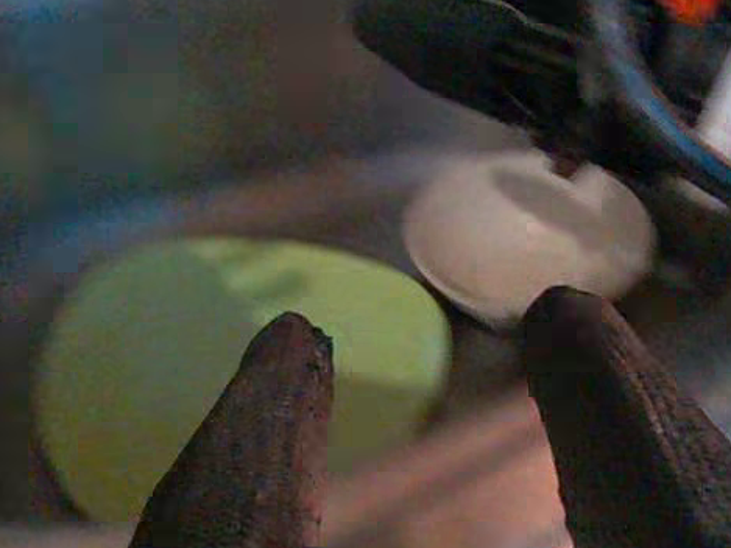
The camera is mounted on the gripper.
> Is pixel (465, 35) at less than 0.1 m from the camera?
No
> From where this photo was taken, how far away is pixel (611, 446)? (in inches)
Around 2.8 in
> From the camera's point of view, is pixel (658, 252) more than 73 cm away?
No
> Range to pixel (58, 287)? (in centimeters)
Around 39.9 cm
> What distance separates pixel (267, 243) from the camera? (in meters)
Around 0.445 m
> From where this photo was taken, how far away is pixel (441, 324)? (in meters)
Around 0.385 m
